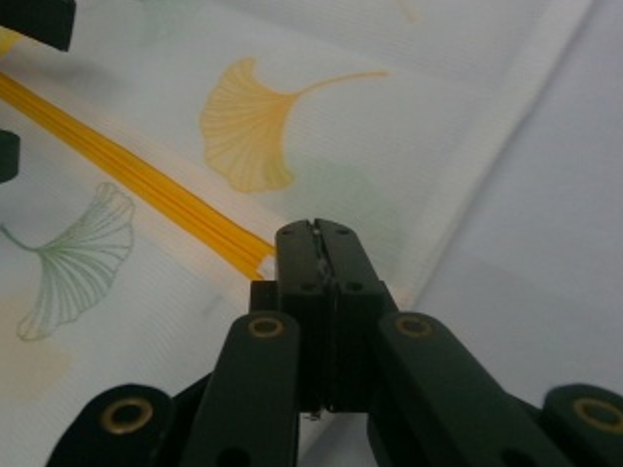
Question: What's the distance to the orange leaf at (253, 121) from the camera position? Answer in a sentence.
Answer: The camera is separated from the orange leaf at (253, 121) by 5.7 in.

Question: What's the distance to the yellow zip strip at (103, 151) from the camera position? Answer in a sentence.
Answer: The camera is separated from the yellow zip strip at (103, 151) by 6.2 in.

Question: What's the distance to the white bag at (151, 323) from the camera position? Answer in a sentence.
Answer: The camera is separated from the white bag at (151, 323) by 5.0 in.

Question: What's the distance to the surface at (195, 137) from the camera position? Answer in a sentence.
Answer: The camera is separated from the surface at (195, 137) by 5.8 in.

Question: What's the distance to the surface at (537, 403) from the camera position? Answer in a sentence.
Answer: The camera is separated from the surface at (537, 403) by 4.1 in.

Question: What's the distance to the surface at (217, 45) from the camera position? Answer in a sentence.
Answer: The camera is separated from the surface at (217, 45) by 6.4 in.

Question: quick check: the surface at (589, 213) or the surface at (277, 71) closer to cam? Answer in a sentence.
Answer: When the surface at (589, 213) and the surface at (277, 71) are compared by distance to the camera, the closer is the surface at (589, 213).

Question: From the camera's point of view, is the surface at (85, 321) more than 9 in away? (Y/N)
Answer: N

